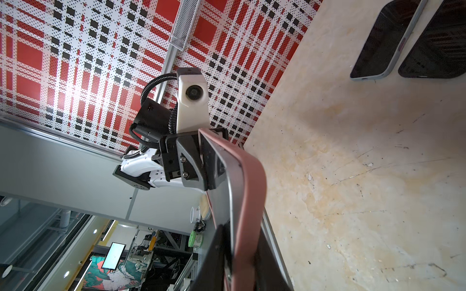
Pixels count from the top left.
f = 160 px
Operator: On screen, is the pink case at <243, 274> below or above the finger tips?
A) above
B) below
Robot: B) below
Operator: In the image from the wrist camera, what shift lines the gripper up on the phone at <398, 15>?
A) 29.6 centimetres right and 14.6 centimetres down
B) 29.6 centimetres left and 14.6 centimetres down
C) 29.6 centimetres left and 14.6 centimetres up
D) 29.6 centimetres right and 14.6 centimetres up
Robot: D) 29.6 centimetres right and 14.6 centimetres up
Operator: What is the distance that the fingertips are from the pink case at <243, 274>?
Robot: 2.7 centimetres
